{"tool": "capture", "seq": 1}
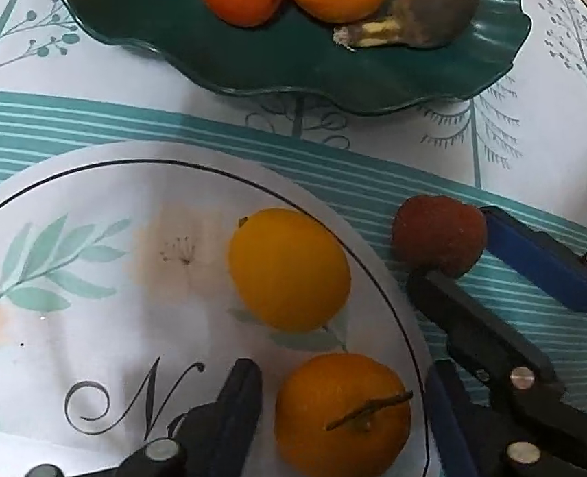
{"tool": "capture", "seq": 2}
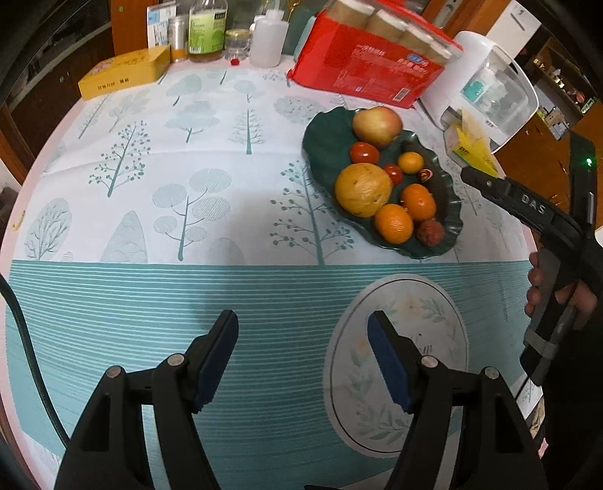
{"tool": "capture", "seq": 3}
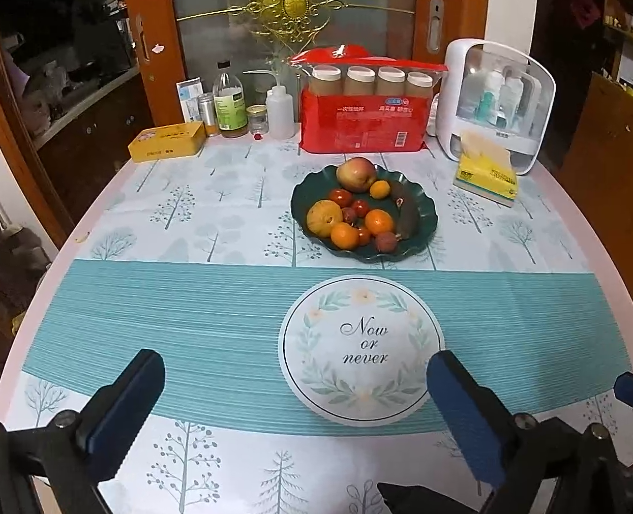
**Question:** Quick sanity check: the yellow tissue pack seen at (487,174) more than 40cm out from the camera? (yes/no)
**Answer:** yes

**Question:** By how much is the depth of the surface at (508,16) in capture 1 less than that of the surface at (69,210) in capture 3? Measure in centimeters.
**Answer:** 99.4

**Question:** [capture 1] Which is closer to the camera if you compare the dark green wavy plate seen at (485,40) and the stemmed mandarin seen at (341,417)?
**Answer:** stemmed mandarin

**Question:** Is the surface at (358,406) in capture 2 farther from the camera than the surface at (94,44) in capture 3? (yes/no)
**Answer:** no

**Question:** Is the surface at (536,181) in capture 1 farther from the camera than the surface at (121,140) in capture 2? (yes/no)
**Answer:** no

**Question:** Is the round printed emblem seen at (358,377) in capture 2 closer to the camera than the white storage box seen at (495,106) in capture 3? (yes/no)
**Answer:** yes

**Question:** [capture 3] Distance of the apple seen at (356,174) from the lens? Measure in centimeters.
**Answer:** 51.9

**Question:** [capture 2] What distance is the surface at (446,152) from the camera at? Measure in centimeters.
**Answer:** 38.1

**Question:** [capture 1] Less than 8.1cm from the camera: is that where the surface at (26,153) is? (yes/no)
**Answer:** no

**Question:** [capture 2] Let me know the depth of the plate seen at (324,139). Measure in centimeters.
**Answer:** 26.4

